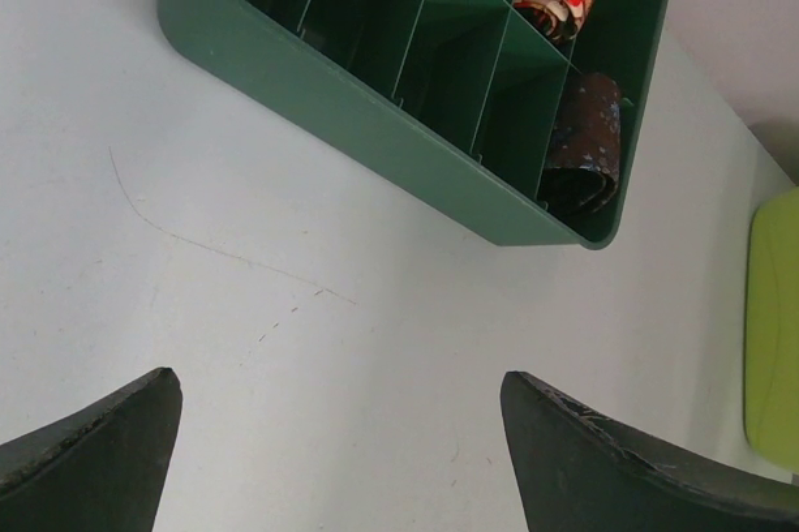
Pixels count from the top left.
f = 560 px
the fabric at pixel (x=580, y=183) distance from viewpoint	37 centimetres.
tool tip to the green divider tray at pixel (x=422, y=81) along axis	28 centimetres.
the fabric at pixel (x=580, y=183) side-to-side offset	Right: 16 centimetres.
